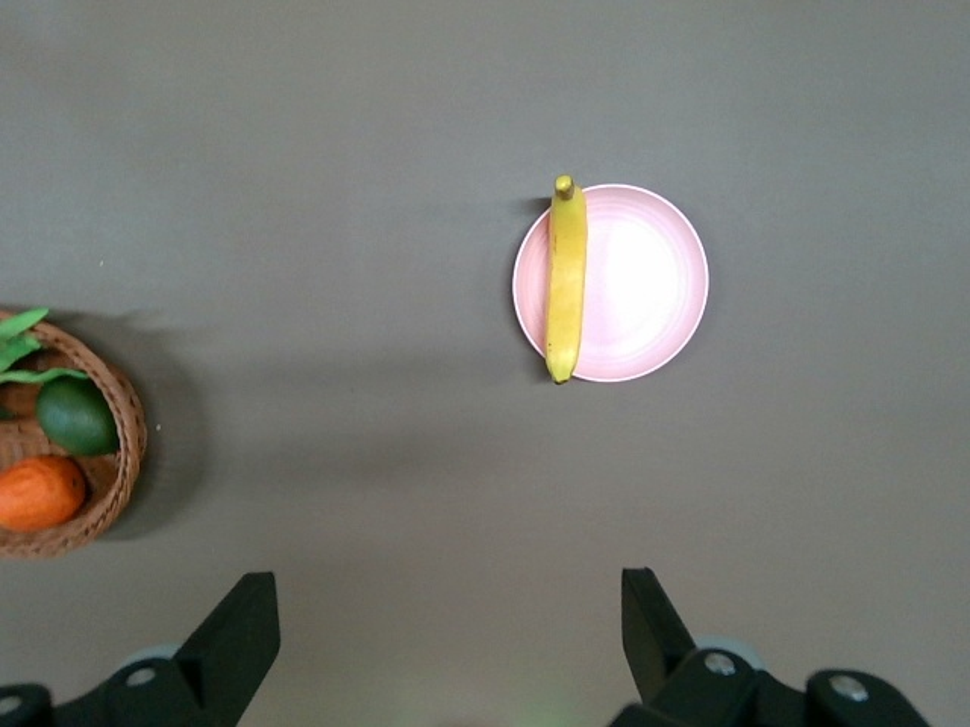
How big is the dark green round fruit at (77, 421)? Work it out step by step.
Real size ≈ 8.0 cm
Opposite edges: (56, 379), (94, 455)
Size in the image = √((94 − 56)² + (455 − 379)²) = 85 px
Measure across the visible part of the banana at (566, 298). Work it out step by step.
Real size ≈ 18.9 cm
Opposite edges: (564, 382), (569, 176)
Size in the image = √((569 − 564)² + (382 − 176)²) = 206 px
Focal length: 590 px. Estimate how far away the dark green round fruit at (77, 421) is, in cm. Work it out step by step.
Distance from the camera = focal length × real size / size in the image = 590 × 8.0 / 85 = 55.5 cm
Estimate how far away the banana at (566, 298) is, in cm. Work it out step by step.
Distance from the camera = focal length × real size / size in the image = 590 × 18.9 / 206 = 54.1 cm
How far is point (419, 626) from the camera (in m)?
0.668
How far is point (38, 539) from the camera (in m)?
0.583
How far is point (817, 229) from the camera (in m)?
0.603
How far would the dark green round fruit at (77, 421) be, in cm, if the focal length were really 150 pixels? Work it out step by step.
Distance from the camera = focal length × real size / size in the image = 150 × 8.0 / 85 = 14.1 cm
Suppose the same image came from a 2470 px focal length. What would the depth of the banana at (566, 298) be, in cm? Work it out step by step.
Distance from the camera = focal length × real size / size in the image = 2470 × 18.9 / 206 = 226.6 cm
